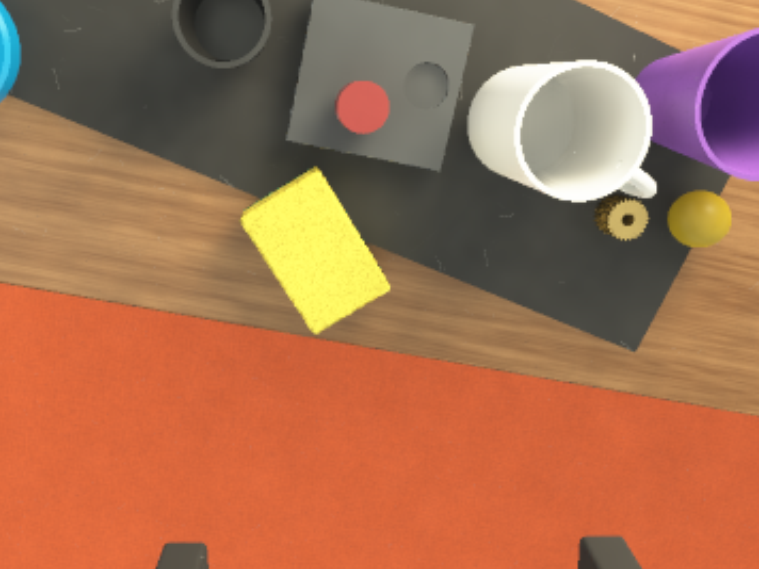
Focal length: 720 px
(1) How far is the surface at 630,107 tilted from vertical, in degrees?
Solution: Approx. 0 deg.
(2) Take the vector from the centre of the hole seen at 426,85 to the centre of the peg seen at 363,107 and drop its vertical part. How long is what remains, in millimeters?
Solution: Approx. 46 millimetres.
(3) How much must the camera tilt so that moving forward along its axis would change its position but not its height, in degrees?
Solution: Approx. 73 deg.
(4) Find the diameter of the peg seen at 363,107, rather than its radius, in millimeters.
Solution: Approx. 32 millimetres.
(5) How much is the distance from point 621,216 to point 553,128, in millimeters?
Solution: Approx. 76 millimetres.
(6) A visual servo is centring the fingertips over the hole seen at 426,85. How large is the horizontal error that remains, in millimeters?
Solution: Approx. 124 millimetres.
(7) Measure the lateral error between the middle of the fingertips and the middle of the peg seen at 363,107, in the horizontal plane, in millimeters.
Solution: Approx. 93 millimetres.
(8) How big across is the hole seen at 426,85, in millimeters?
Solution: Approx. 30 millimetres.
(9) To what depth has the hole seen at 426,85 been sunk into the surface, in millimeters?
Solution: Approx. 4 millimetres.
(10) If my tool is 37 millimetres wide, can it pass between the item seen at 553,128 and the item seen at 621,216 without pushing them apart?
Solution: No.
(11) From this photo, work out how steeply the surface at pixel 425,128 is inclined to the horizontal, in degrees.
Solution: Approx. 0 deg.
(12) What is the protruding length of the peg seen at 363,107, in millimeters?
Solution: Approx. 29 millimetres.
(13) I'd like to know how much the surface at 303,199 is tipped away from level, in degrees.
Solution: Approx. 1 deg.
